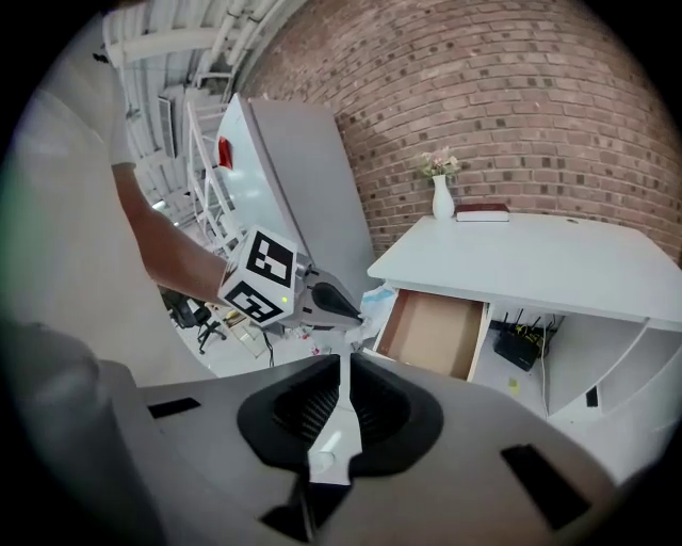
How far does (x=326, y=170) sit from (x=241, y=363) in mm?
1891

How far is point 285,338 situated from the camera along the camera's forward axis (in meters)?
1.512

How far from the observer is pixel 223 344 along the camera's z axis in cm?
174.2

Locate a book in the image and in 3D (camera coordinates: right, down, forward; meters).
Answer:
(483, 212), at (0.591, -0.254, 0.523)

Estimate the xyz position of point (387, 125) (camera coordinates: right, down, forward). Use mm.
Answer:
(248, -814, 683)

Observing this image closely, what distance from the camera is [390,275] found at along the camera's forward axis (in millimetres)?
450

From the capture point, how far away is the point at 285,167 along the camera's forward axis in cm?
60.0

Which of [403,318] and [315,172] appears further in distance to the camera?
[315,172]

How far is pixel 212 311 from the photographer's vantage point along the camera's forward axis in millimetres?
1133

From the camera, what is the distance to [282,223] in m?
0.644

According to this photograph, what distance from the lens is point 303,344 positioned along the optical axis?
4.483ft

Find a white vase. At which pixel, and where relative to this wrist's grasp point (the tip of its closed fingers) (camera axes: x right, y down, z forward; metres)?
(441,198), offset (0.485, -0.411, 0.556)

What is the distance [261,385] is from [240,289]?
0.104 m

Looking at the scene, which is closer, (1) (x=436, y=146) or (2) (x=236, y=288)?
(2) (x=236, y=288)

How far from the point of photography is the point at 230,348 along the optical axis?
5.405 feet

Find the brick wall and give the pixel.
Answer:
[513,96]

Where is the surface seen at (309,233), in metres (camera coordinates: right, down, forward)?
(-0.154, -0.190, 0.737)

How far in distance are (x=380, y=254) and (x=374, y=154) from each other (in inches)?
27.68

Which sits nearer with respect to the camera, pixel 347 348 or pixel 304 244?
pixel 304 244

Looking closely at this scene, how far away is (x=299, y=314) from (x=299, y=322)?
11mm
